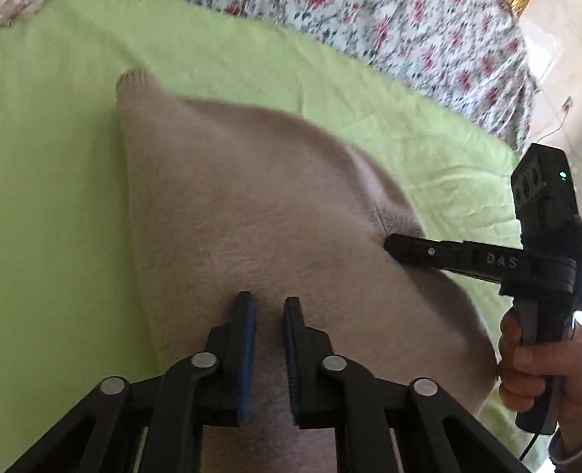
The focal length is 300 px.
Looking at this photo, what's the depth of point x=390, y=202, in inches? 8.9 inches
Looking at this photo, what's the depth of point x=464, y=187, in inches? 18.5 inches
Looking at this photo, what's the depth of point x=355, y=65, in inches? 17.7 inches
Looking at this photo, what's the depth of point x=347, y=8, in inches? 15.3 inches
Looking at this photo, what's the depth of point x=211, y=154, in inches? 6.6 inches
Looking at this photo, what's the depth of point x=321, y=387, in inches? 2.9 inches
